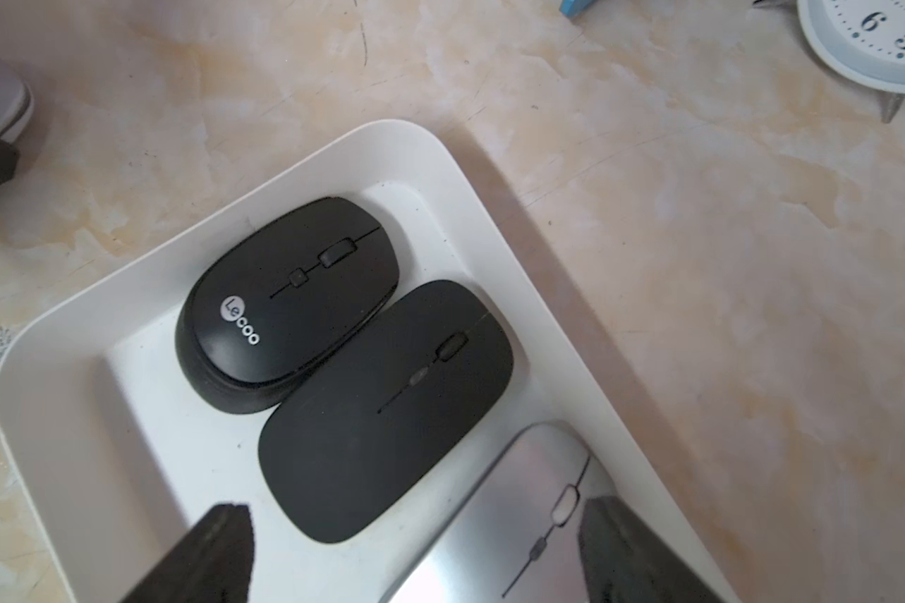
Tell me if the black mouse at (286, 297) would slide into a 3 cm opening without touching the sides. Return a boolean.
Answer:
false
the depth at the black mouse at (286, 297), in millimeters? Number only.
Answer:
187
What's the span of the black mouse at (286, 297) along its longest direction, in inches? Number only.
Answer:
3.8
